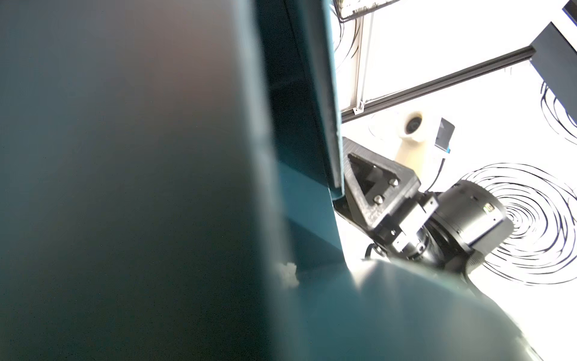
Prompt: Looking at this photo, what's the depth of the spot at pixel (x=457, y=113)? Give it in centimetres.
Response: 68.2 centimetres.

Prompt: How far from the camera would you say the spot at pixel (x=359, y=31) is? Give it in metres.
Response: 0.506 metres.

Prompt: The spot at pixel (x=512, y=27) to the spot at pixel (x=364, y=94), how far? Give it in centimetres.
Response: 41.6 centimetres.

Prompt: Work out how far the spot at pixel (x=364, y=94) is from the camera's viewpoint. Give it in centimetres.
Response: 68.9 centimetres.

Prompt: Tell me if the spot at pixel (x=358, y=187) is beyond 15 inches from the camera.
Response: No.

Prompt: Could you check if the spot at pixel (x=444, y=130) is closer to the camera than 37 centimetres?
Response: Yes.

